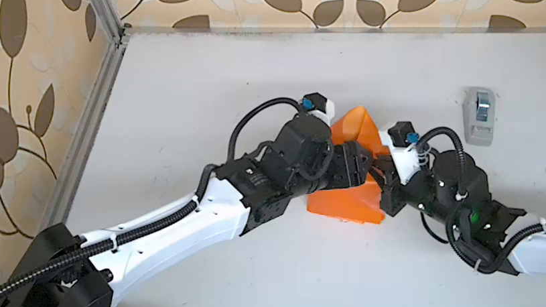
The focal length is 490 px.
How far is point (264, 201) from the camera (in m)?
0.59
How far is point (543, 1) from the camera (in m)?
1.19
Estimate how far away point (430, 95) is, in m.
1.10
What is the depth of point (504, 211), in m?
0.68
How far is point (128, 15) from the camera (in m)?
1.24
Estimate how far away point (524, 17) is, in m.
1.24
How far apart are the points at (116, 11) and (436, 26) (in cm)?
80.8
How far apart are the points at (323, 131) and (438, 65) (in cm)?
62.0
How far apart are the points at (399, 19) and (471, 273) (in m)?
0.71
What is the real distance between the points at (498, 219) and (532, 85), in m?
0.55
